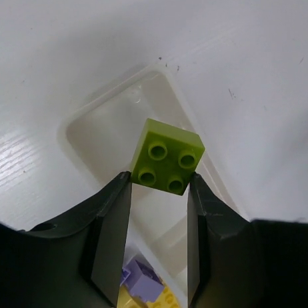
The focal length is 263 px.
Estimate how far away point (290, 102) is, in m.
0.339
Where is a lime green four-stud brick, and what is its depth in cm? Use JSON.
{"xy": [168, 157], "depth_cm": 14.0}
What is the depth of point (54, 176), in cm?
23.3
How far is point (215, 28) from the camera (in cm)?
28.0
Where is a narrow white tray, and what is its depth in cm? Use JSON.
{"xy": [88, 131], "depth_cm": 23.7}
